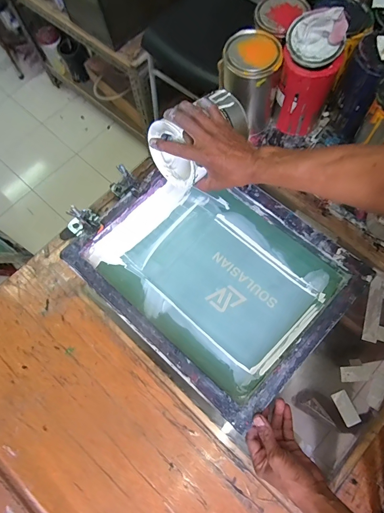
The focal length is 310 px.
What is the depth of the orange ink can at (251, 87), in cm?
64.3
